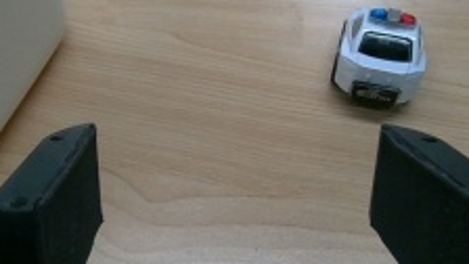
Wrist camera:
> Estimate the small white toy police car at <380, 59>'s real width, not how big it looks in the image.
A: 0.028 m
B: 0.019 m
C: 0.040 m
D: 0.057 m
C
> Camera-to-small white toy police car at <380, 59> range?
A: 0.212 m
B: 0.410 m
A
